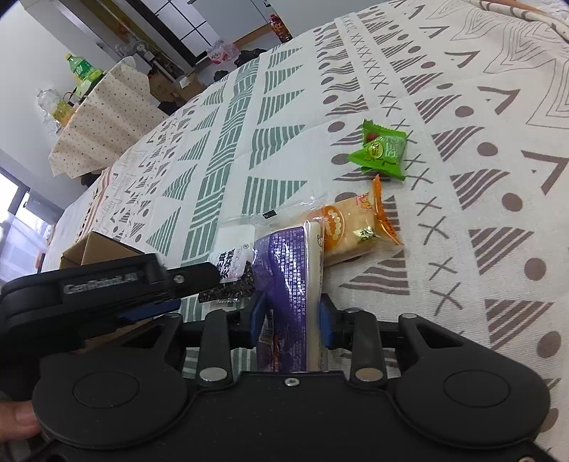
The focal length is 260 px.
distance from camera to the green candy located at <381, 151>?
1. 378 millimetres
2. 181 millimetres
2
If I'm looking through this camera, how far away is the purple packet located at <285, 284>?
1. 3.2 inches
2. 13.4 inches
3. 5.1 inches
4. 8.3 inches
3
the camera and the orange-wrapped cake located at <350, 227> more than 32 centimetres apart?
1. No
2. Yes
1
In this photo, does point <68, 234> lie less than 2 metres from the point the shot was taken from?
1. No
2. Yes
2
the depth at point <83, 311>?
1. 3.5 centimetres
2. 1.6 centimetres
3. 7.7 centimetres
3
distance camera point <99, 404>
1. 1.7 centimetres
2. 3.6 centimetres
2
